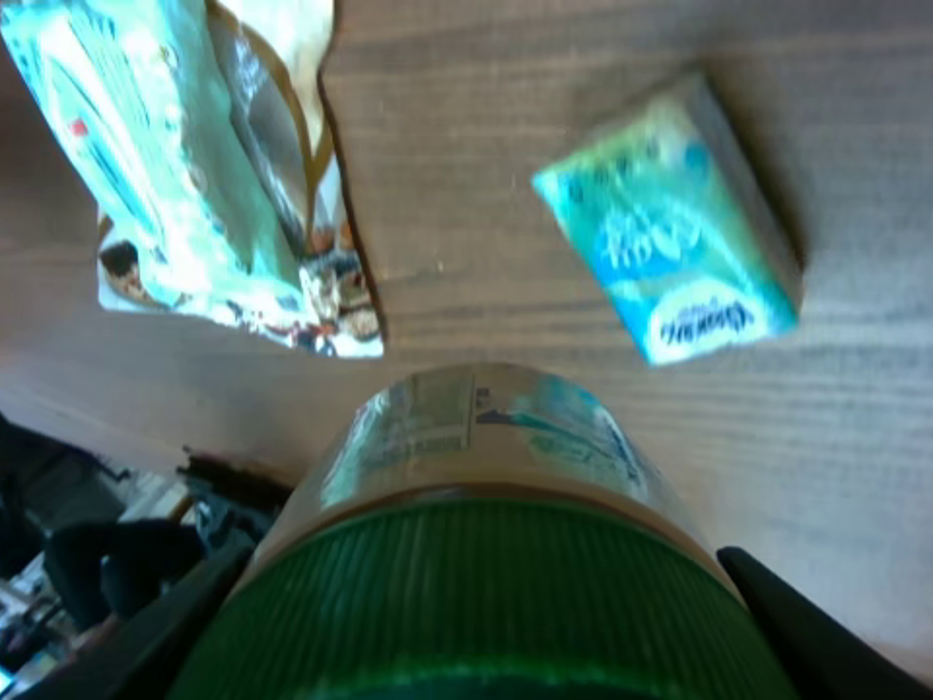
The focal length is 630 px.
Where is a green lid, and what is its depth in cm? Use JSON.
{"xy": [461, 595], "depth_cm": 5.8}
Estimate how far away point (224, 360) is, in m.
0.407
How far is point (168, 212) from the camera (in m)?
0.233
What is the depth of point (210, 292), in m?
0.261
